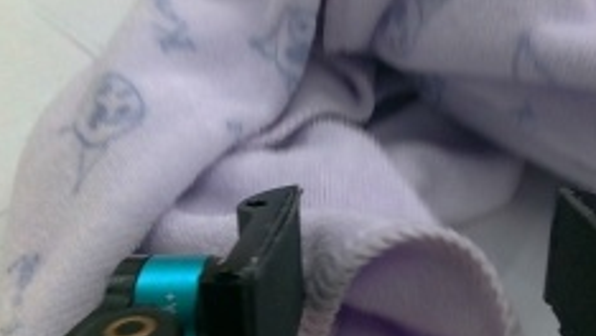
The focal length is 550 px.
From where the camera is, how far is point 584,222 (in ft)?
0.28

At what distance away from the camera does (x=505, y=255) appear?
16.8 centimetres

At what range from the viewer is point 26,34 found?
244mm

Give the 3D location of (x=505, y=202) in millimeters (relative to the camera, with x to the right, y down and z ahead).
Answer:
(72, 12, 183)

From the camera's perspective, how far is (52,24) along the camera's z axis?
250 mm

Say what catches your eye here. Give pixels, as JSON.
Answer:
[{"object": "lilac garment", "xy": [441, 128]}]

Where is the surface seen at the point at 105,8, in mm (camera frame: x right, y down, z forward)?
(-83, -69, 260)

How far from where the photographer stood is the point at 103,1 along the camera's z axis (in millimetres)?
265

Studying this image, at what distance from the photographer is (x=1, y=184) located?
0.19m

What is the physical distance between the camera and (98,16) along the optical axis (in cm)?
25.6

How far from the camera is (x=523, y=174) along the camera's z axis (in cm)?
19.1
